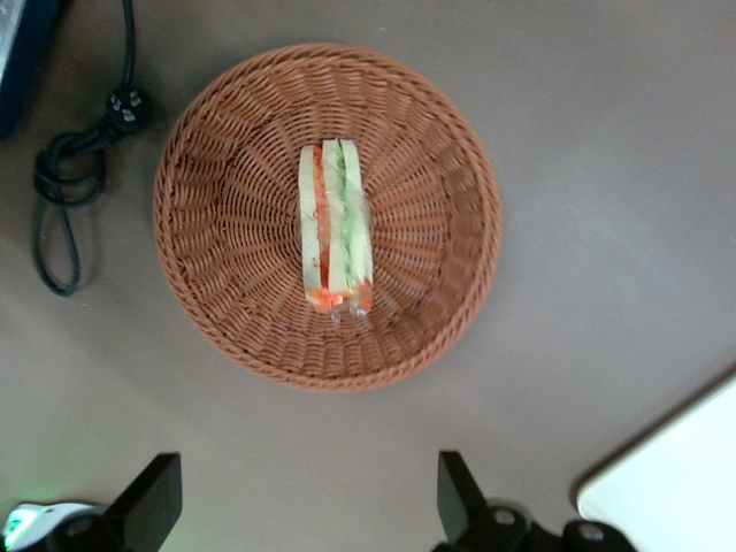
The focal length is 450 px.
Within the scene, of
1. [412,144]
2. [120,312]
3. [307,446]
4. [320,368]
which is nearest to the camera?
[412,144]

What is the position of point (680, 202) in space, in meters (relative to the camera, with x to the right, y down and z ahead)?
(0.278, -0.071, 0.398)

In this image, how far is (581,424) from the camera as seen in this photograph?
467mm

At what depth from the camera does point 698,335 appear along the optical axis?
0.432m

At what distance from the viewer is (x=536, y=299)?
1.417 ft

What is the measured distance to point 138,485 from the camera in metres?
0.119

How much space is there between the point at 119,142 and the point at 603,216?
450 mm

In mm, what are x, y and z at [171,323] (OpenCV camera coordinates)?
(-207, 44, 462)

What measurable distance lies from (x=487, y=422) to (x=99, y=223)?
0.444 m

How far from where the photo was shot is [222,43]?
38.4 centimetres

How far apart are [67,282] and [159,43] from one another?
255mm

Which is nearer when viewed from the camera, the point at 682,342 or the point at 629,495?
the point at 682,342

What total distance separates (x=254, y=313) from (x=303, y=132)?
0.175 metres

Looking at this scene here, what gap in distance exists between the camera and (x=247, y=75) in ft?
1.115

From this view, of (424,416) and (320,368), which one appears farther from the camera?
(424,416)

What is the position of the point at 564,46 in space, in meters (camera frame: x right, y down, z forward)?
(0.161, -0.196, 0.369)

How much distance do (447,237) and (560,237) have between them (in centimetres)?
10.5

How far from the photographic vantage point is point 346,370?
0.412 metres

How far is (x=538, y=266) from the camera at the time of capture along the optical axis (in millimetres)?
422

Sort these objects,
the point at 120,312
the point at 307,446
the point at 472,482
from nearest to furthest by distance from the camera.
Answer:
the point at 472,482 < the point at 120,312 < the point at 307,446

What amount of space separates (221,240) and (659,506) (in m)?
0.542

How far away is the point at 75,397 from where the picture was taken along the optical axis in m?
0.496

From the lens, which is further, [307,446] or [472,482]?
[307,446]
